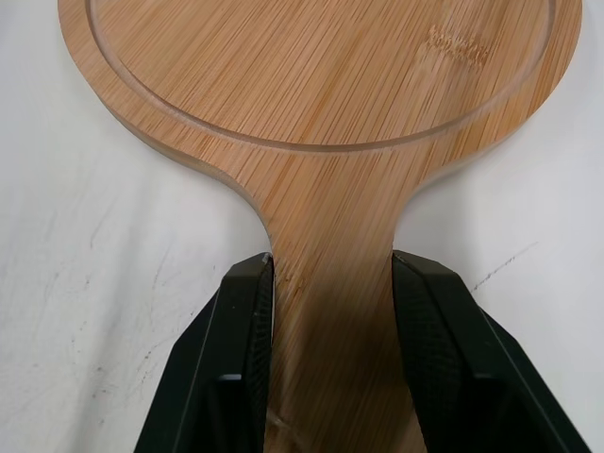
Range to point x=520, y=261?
roughly 11.3 cm
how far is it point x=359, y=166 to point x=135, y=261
roughly 7.2 cm
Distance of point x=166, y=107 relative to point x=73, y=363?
roughly 7.9 cm
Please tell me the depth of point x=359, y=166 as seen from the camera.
roughly 10.6 cm
